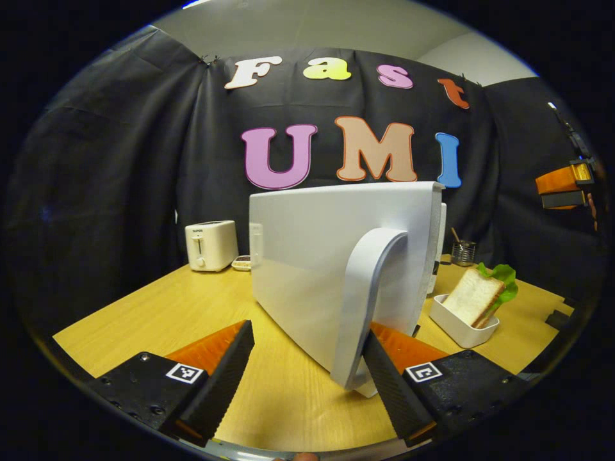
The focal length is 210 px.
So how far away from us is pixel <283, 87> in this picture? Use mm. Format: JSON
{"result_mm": 714}
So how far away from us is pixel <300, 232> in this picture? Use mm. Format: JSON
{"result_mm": 213}
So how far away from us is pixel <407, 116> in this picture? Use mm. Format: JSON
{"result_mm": 684}
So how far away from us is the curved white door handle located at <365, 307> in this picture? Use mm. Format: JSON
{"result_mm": 110}
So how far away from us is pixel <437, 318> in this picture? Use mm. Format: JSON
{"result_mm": 281}
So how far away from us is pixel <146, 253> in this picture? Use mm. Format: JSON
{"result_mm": 574}
